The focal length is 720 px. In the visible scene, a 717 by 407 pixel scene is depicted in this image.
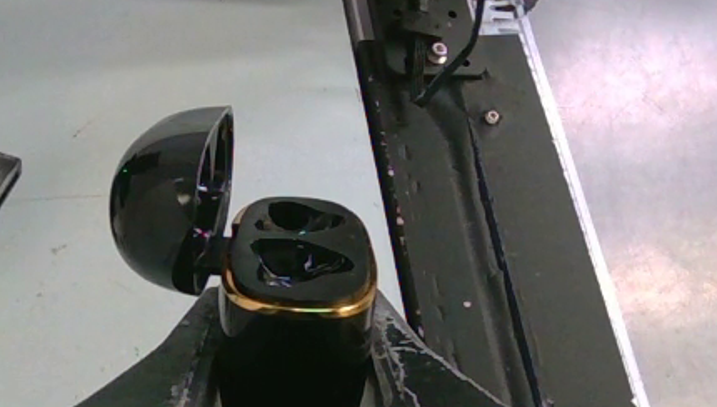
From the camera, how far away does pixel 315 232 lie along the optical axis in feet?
0.353

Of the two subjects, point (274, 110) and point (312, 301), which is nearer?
point (312, 301)

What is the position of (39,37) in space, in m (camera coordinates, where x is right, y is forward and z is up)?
(-0.191, 0.416, 0.099)

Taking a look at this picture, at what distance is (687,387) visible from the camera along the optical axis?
426mm

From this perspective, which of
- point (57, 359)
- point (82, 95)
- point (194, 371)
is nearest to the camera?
point (194, 371)

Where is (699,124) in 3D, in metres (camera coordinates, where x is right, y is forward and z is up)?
(0.240, 0.525, 0.056)

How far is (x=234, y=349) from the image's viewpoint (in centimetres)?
10.1

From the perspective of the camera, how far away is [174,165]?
0.330 ft

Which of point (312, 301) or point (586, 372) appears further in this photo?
point (586, 372)

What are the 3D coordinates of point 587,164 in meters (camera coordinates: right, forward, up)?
(0.149, 0.482, 0.026)

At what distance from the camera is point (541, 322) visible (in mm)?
418

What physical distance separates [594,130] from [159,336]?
0.316 metres

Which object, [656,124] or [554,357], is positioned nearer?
[554,357]

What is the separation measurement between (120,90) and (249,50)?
0.281 feet

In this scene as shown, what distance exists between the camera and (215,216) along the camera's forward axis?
104 millimetres

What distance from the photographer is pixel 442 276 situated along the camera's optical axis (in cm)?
41.5

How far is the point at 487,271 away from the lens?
425 mm

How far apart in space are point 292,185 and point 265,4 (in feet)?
0.444

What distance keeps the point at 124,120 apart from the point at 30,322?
5.02 inches

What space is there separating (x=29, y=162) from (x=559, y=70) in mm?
353

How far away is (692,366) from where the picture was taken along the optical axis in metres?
0.434

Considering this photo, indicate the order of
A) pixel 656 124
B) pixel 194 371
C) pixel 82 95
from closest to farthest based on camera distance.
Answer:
pixel 194 371
pixel 82 95
pixel 656 124
